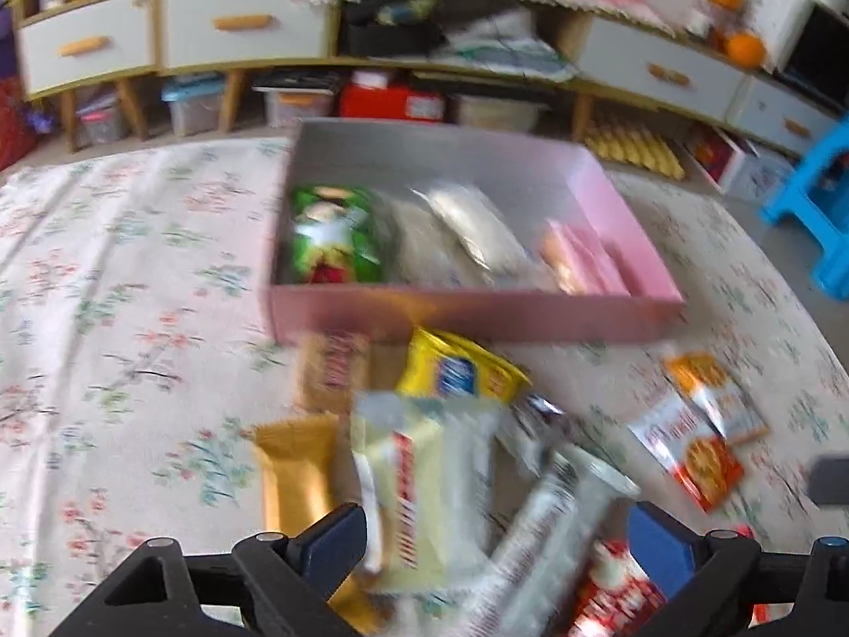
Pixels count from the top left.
With the camera turning rightward, would whatever is at the centre of the current view leave the shot later or earlier than the gold bar at [295, 468]? later
If a robot sorting these two by position mixed up its rule and ordered them left-to-right instead of right-to-left, which comes first, the gold bar at [295, 468] or the white bar at [426, 474]? the gold bar
If a scanner read this picture from top to bottom, which of the yellow packet at [460, 373] or the green packet at [329, 245] would get scanned last? the yellow packet
If the photo is cropped starting at the upper edge, would the gold bar at [295, 468] be removed before the green packet at [329, 245]? no
